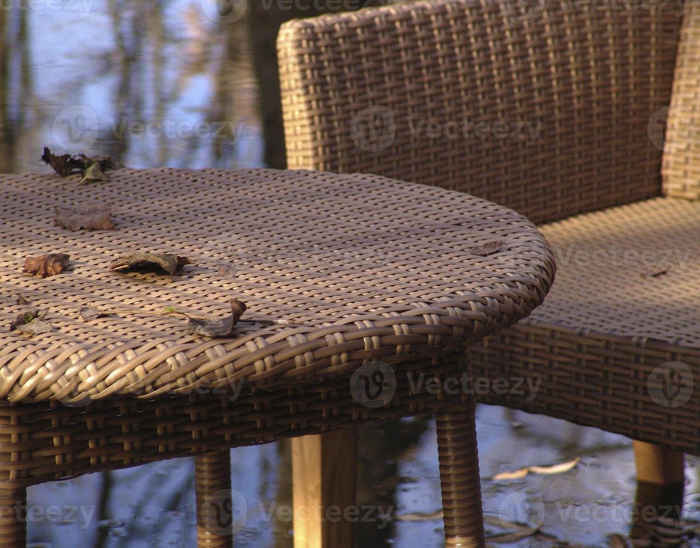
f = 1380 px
Q1. Looking at this photo, is the fallen leaf on ground seen at x=538, y=470 or the small leaf fragment seen at x=149, y=262 farther from where the picture was taken?
A1. fallen leaf on ground

Q2. Measure the small leaf fragment seen at x=149, y=262 for me, longest side. In feet, please. Number only.
A2. 0.2

Q3. How long is the fallen leaf on ground seen at x=538, y=470 in reality (feet)? Number only.
A3. 0.3

Q4. The fallen leaf on ground seen at x=538, y=470 from the small leaf fragment seen at x=149, y=262, distance (feet)? Number only.
A4. 2.4

